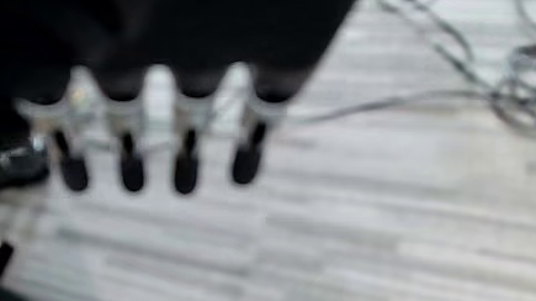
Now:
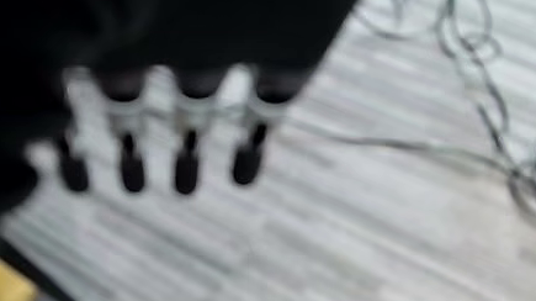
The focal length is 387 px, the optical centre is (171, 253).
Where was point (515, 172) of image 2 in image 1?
[494, 94]
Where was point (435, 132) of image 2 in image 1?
[403, 83]
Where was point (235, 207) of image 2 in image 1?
[233, 212]
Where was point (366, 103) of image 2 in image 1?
[327, 78]
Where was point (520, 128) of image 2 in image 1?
[485, 53]
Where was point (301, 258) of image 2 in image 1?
[311, 239]
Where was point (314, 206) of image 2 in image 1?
[308, 187]
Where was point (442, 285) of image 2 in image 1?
[460, 223]
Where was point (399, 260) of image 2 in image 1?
[409, 212]
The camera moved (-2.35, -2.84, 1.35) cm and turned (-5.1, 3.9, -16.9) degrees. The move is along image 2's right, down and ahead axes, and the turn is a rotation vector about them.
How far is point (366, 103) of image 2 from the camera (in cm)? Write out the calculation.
Match in image 1: (327, 78)
Lens distortion: small
With the camera's turn undone = (327, 78) rotated by (5.1, -3.9, 16.9) degrees = (352, 92)
Disparity in x = 352 - 366 = -14 px
Pixels from centre = 352 - 171 = 181 px
Depth = (focal length × move right - pixels from centre × move ahead) / disparity = (387 × (-2.35) - 181 × 1.35) / (-14) = (-909.45 - 244.35) / (-14) = -1153.8 / (-14) = 82.4 cm
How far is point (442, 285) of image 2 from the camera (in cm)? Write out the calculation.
Match in image 1: (460, 223)
Lens distortion: small
With the camera's turn undone = (460, 223) rotated by (5.1, -3.9, 16.9) degrees = (423, 269)
Disparity in x = 423 - 442 = -19 px
Pixels from centre = 423 - 171 = 252 px
Depth = (focal length × move right - pixels from centre × move ahead) / disparity = (387 × (-2.35) - 252 × 1.35) / (-19) = (-909.45 - 340.2) / (-19) = -1249.65 / (-19) = 65.8 cm
